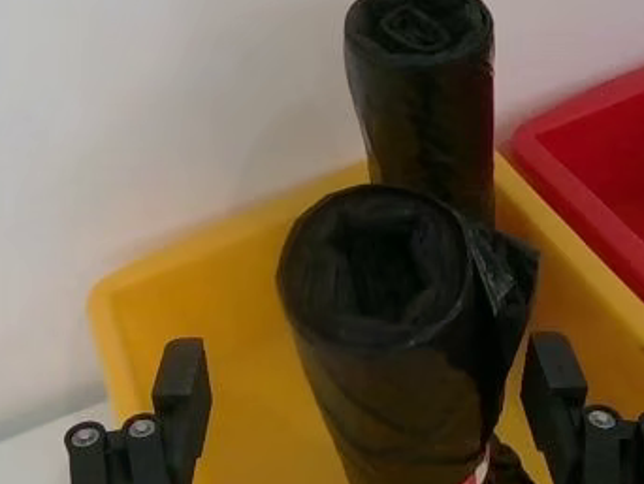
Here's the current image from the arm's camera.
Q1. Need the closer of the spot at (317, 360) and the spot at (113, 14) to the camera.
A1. The spot at (317, 360).

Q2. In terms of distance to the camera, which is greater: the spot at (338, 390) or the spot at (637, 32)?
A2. The spot at (637, 32).

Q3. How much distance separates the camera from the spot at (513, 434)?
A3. Roughly 0.299 m.

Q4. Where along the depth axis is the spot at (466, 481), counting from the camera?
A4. Roughly 0.184 m.

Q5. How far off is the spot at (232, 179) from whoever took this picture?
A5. Roughly 0.317 m.

